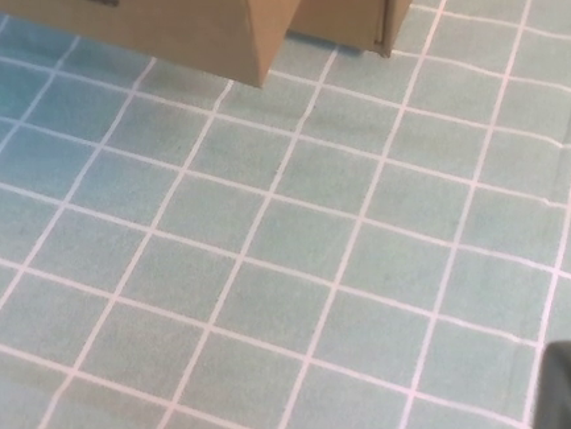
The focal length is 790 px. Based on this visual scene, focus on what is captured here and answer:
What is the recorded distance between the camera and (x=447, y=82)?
0.442 metres

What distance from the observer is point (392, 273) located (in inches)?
14.69

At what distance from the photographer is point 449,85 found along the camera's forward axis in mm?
440

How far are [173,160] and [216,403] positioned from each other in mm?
137

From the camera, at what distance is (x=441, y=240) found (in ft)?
1.256

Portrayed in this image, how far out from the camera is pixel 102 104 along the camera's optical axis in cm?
43.9

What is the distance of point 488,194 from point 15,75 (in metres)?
0.267

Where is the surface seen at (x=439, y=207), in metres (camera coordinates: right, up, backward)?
(0.076, 0.003, -0.394)

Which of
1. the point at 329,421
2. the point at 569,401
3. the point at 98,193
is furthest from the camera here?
the point at 98,193

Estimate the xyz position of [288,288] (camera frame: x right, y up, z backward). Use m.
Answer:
(0.001, -0.035, -0.371)

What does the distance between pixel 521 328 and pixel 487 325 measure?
1.5cm

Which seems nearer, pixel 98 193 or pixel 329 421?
pixel 329 421

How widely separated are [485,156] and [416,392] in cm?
13.7

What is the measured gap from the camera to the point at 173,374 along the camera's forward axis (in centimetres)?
34.8

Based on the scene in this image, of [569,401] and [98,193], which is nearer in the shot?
[569,401]

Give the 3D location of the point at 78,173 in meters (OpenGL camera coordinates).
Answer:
(-0.106, 0.021, -0.413)

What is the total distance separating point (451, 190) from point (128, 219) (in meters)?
0.162

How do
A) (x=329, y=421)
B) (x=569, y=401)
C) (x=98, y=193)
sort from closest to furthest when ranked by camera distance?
(x=569, y=401), (x=329, y=421), (x=98, y=193)

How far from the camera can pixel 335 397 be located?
339 mm

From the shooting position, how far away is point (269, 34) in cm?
26.2

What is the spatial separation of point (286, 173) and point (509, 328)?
0.134m

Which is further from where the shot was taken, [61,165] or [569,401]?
[61,165]

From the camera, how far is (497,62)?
0.449 m
